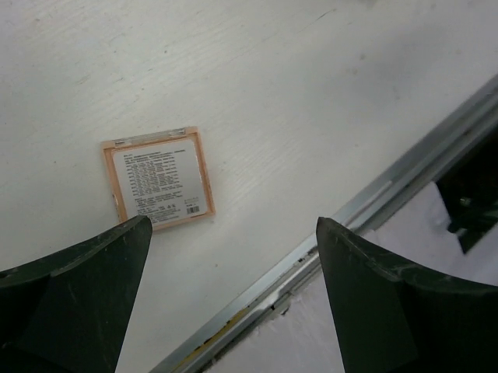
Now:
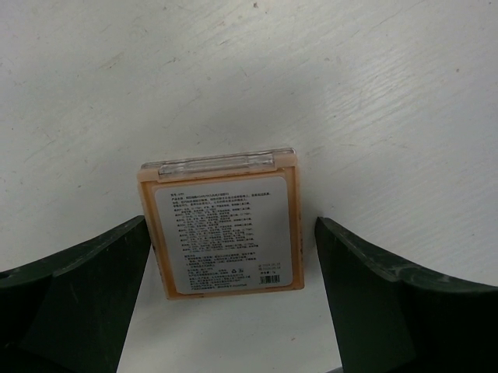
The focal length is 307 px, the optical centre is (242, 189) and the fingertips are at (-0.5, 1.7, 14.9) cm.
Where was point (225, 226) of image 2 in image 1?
[160, 174]
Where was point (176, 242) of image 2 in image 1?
[128, 189]
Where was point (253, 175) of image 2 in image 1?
[174, 139]
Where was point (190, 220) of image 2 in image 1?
[137, 172]
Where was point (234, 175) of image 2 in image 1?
[163, 140]
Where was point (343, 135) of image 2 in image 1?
[221, 118]
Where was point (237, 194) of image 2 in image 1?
[166, 152]
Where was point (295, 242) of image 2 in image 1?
[205, 181]
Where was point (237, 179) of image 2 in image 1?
[165, 143]
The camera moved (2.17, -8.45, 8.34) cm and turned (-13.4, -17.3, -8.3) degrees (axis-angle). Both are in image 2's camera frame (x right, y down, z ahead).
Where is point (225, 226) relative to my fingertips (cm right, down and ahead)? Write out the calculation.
Match in image 1: (160, 174)
Lens distortion: small
Without the rotation = (160, 174) rotated by (13.4, 17.3, 8.3) degrees = (262, 96)
Parallax in y = 96 − 226 = -130 px
Pixels from centre = 96 − 189 = -93 px
Depth = (focal length × move down − pixels from centre × move ahead) / parallax = (307 × (-8.45) − (-93) × 8.34) / (-130) = (-2594.15 − (-775.62)) / (-130) = -1818.53 / (-130) = 14.0 cm
Right of the camera = (x − centre x) × depth / focal length = (225 − 242) × 14.0 / 307 = -0.8 cm
Down from the camera = (y − centre y) × depth / focal length = (226 − 189) × 14.0 / 307 = 1.7 cm
From the fingertips = (right, down, depth) − fingertips = (-0.8, 1.7, 14.0) − (-0.5, 1.7, 14.9) = (-0.3, 0.0, -0.9) cm
Between the fingers? yes
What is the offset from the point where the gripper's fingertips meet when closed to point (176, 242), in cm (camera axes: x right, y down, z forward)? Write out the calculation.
Match in image 1: (128, 189)
Lens distortion: small
Without the rotation = (128, 189) rotated by (13.4, 17.3, 8.3) degrees = (230, 108)
Parallax in y = 108 − 242 = -134 px
Pixels from centre = 108 − 189 = -81 px
Depth = (focal length × move down − pixels from centre × move ahead) / parallax = (307 × (-8.45) − (-81) × 8.34) / (-134) = (-2594.15 − (-675.54)) / (-134) = -1918.61 / (-134) = 14.3 cm
Right of the camera = (x − centre x) × depth / focal length = (176 − 242) × 14.3 / 307 = -3.1 cm
Down from the camera = (y − centre y) × depth / focal length = (242 − 189) × 14.3 / 307 = 2.5 cm
From the fingertips = (right, down, depth) − fingertips = (-3.1, 2.5, 14.3) − (-0.5, 1.7, 14.9) = (-2.6, 0.8, -0.6) cm
Between the fingers? maybe
